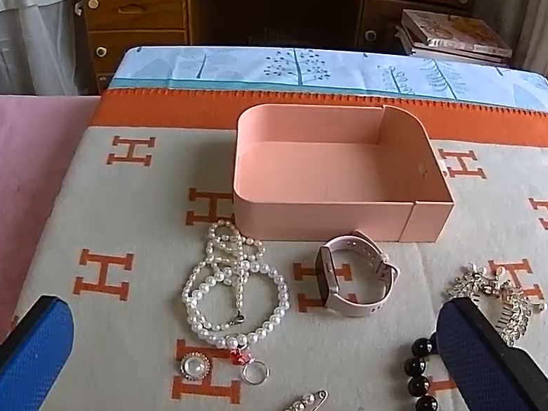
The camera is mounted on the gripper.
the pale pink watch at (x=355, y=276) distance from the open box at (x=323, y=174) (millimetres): 114
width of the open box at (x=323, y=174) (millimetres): 193
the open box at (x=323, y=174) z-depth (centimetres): 40.7
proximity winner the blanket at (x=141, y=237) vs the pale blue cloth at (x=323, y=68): blanket
